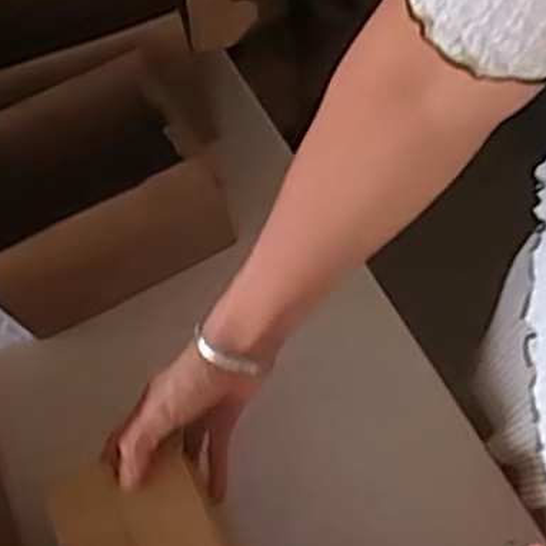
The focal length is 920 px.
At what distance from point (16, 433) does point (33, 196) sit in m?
0.202

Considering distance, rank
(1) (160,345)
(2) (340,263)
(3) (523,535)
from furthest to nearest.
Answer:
(1) (160,345) > (3) (523,535) > (2) (340,263)

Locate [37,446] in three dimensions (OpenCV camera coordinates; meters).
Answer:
(-0.200, 0.149, 0.783)

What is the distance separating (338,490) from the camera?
0.730m

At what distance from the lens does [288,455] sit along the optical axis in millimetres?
727

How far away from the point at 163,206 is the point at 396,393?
24.1 centimetres

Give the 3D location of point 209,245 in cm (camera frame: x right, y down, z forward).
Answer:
(-5.5, -2.3, 81.7)

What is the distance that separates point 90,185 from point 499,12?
0.548 meters

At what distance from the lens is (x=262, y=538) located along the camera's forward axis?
2.326 feet

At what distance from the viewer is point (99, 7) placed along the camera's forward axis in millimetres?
786

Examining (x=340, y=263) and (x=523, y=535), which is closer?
(x=340, y=263)

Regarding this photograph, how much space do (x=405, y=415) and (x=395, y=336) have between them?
66mm

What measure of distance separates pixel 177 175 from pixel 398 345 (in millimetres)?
228

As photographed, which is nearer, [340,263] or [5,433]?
[340,263]

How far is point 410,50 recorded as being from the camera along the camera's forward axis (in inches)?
17.77

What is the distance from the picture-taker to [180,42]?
2.373 feet

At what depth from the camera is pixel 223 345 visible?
2.037 ft

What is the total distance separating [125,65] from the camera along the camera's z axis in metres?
0.707

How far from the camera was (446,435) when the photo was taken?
2.468 feet

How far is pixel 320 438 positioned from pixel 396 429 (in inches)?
2.55

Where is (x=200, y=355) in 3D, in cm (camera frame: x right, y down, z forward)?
(-4.9, 5.7, 63.3)

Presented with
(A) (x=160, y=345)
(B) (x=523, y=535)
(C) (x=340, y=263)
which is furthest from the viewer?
(A) (x=160, y=345)
